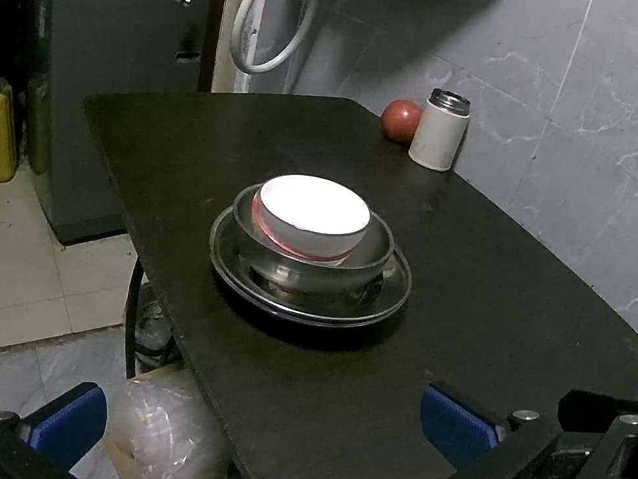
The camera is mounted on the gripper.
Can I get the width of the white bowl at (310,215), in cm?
Best guess: 8.3 cm.
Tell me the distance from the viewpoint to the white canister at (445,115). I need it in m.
Close to 0.610 m.
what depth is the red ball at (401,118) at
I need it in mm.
672 mm from the camera.
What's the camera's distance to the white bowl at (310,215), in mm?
Close to 350 mm.
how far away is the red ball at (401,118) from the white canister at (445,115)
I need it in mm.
I'd say 78 mm.
